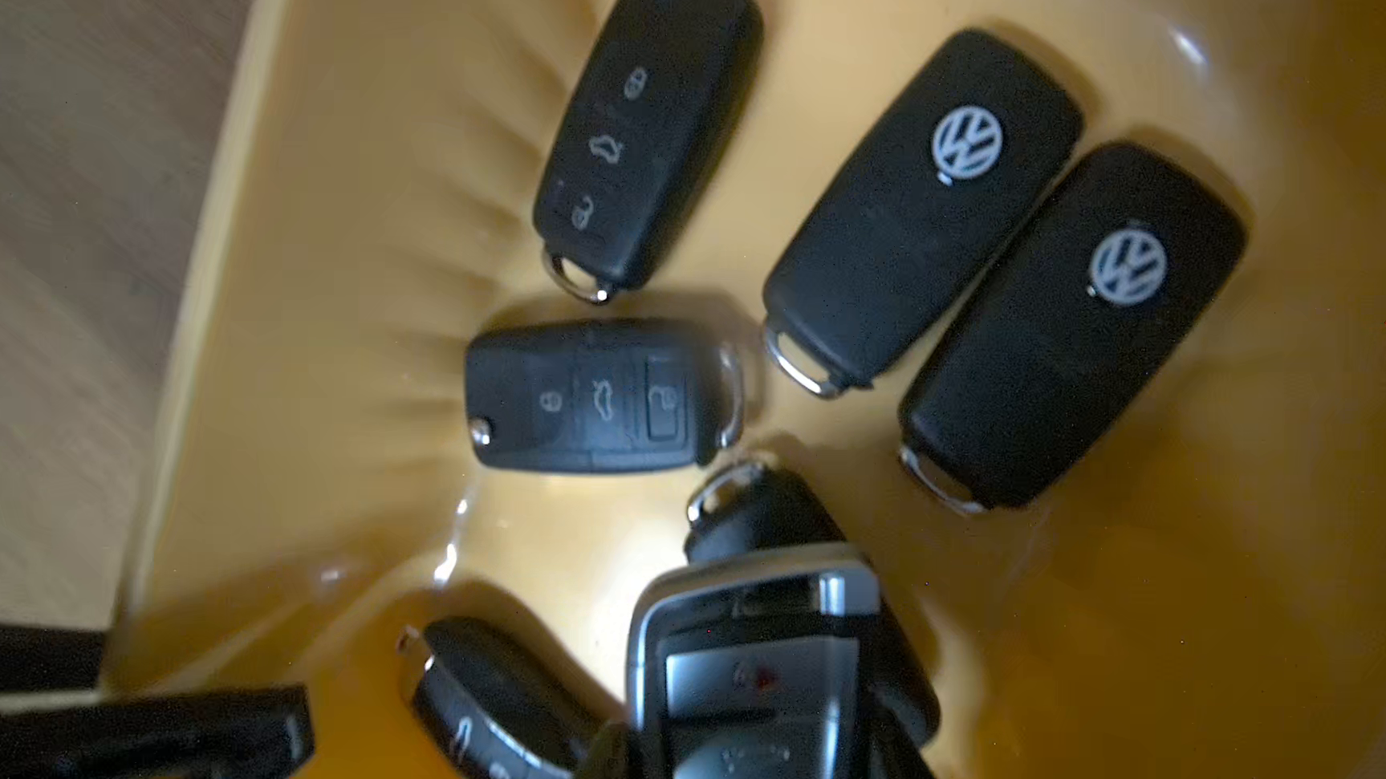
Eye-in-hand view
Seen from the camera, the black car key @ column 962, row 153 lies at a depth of 0.100 m.
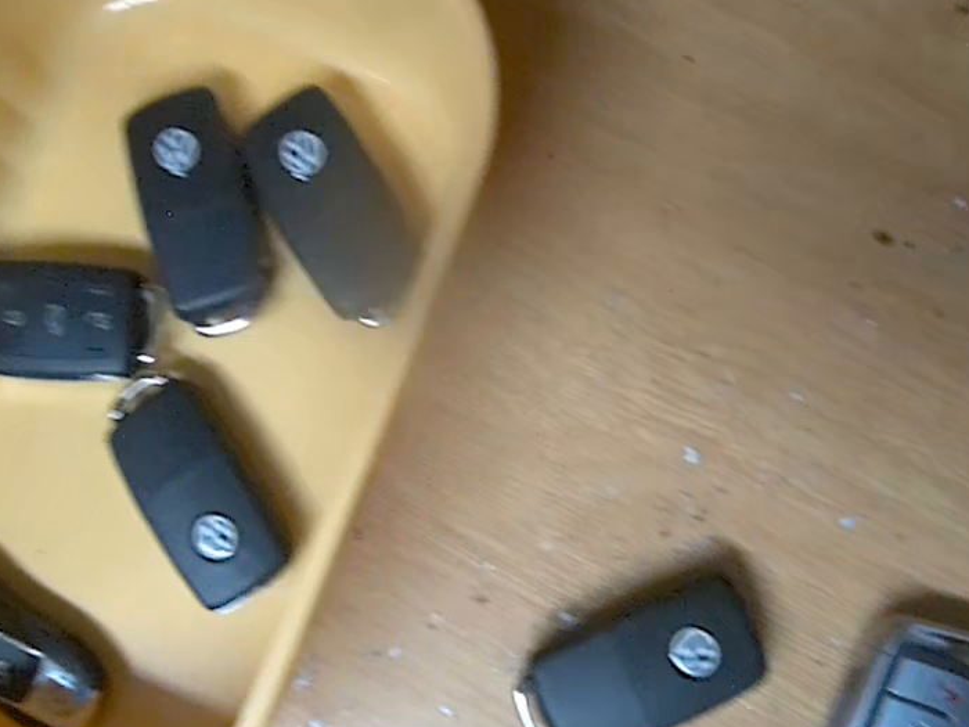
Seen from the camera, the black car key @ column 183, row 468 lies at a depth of 0.272 m.
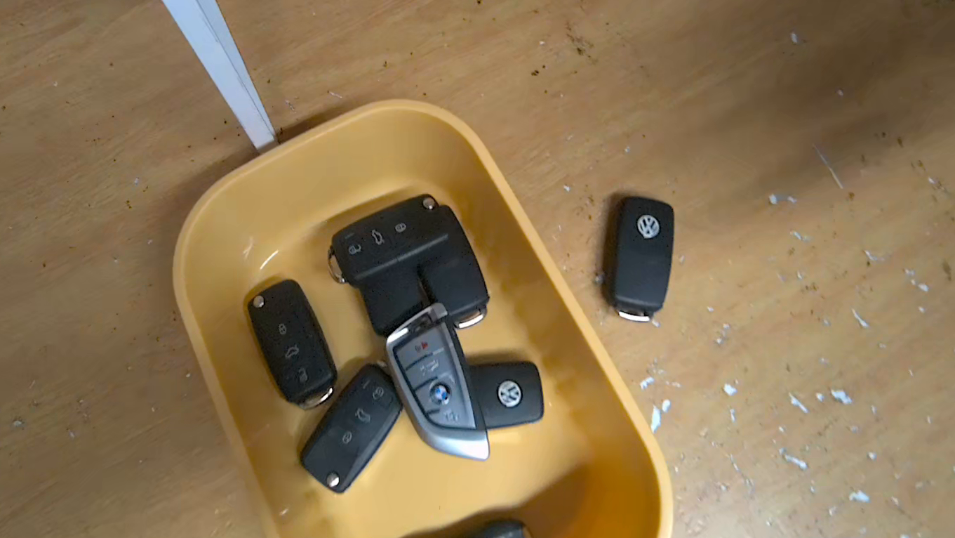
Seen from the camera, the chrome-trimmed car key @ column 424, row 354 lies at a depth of 0.249 m.
